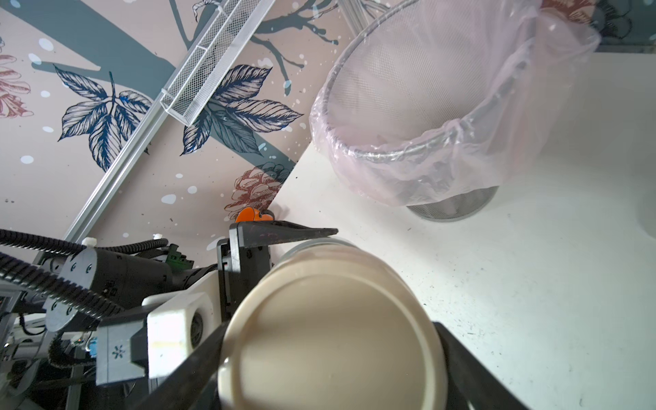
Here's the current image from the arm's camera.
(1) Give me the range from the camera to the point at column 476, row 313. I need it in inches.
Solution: 14.4 inches or so.
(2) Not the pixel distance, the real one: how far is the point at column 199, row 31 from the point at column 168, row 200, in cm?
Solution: Estimated: 40.4 centimetres.
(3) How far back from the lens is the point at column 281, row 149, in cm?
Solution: Depth: 78.0 centimetres.
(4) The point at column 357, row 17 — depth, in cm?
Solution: Estimated at 72.8 centimetres.
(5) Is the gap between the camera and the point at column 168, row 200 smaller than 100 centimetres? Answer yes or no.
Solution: Yes.
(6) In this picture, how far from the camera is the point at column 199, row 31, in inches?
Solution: It's about 20.9 inches away.
